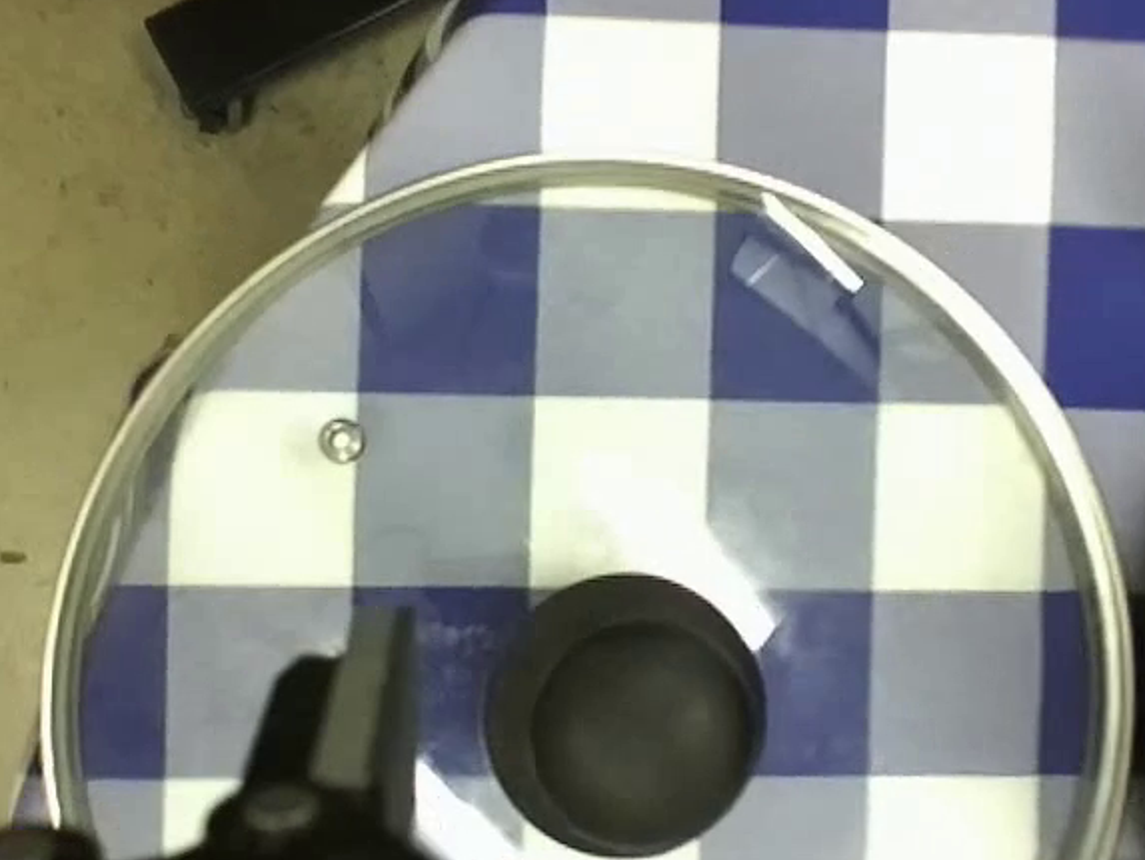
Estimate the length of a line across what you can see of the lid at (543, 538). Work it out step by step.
Actual size ≈ 23.6 cm
Endpoints: (112, 443), (1129, 669)
Size in the image = √((1129 - 112)² + (669 - 443)²) = 1042 px
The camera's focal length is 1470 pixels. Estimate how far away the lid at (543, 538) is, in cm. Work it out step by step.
Distance = focal length × actual size / size in the image = 1470 × 23.6 / 1042 = 33.3 cm
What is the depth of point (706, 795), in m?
0.263
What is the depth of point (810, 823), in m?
0.353
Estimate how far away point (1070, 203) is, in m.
0.347
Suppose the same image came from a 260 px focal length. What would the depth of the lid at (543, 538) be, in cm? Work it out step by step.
Distance = focal length × actual size / size in the image = 260 × 23.6 / 1042 = 5.9 cm
